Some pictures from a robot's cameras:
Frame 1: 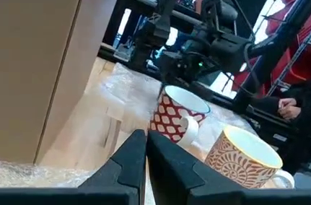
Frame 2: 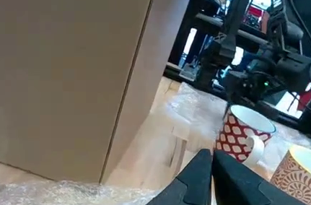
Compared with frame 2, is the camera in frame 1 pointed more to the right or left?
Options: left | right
right
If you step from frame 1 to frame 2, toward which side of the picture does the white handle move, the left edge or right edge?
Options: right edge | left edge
right edge
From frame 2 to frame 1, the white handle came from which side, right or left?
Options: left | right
right
